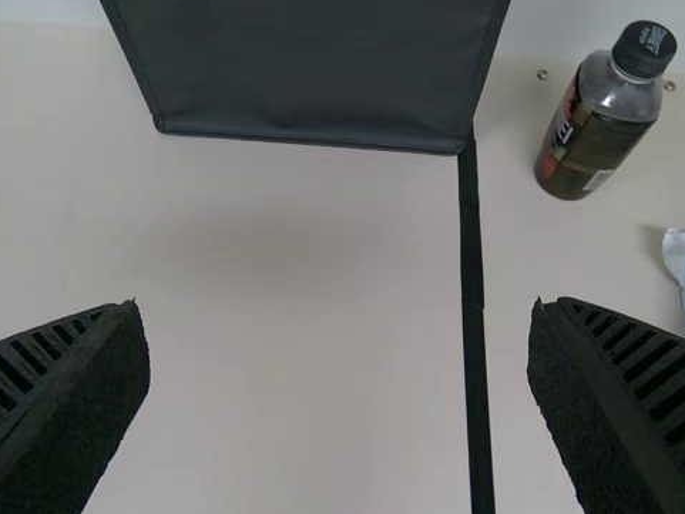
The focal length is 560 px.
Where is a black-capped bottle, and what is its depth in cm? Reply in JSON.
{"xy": [597, 127], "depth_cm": 43.1}
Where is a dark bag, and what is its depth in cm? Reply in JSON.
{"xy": [306, 61], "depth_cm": 44.8}
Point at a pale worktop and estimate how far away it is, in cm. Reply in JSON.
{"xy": [306, 323], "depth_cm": 45.7}
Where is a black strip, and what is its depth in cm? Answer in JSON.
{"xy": [474, 352], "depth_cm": 45.7}
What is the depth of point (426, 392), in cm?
44.0
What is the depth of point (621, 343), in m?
0.09
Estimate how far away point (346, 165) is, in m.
0.53
